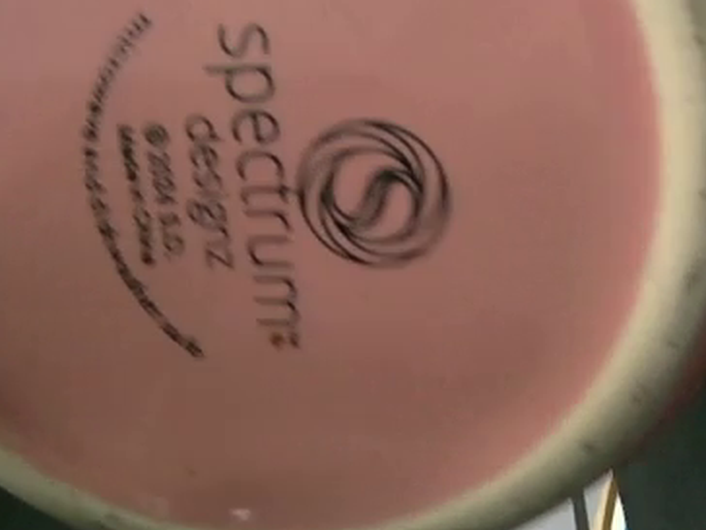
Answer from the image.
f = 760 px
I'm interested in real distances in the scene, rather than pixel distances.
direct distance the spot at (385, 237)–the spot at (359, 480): 2.2 centimetres
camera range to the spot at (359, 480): 6.8 centimetres
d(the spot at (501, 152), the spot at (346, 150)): 1.3 centimetres
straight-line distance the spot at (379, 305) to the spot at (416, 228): 0.8 centimetres
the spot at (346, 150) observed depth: 6.2 centimetres
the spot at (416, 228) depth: 6.4 centimetres
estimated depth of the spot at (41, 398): 7.2 centimetres
